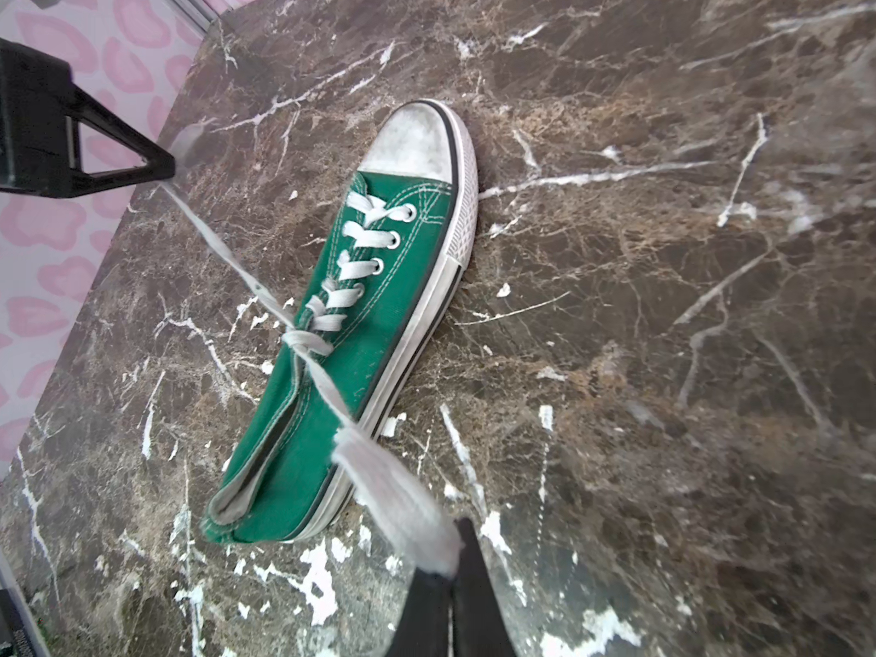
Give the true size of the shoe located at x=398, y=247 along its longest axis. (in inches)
9.6 inches
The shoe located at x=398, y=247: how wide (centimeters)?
6.9 centimeters
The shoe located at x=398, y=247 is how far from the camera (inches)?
8.3 inches
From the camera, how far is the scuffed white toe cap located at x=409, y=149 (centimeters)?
21.6 centimeters
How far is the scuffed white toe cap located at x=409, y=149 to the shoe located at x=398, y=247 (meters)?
0.055 meters
